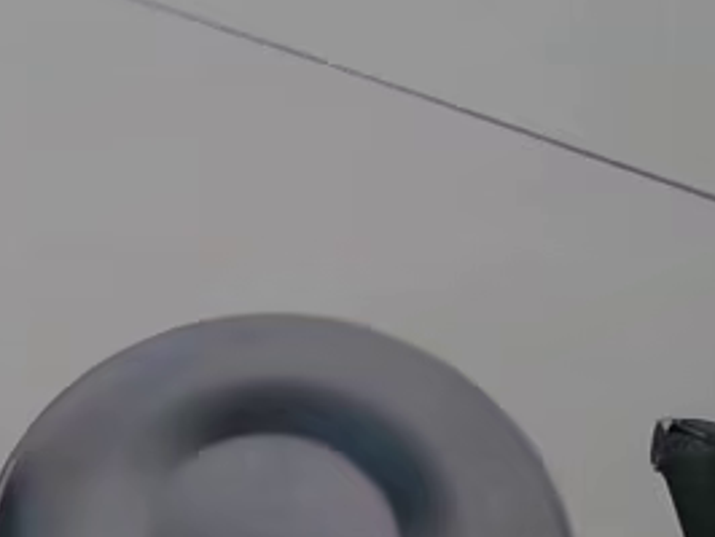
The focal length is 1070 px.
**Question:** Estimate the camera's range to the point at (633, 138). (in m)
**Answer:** 0.244 m

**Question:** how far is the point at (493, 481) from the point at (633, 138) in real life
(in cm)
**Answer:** 16.4 cm

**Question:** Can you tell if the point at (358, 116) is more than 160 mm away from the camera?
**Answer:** yes

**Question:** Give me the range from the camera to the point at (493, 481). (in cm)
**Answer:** 9.4 cm

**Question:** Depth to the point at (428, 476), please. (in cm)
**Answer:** 9.2 cm

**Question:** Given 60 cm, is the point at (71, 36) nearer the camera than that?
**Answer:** yes

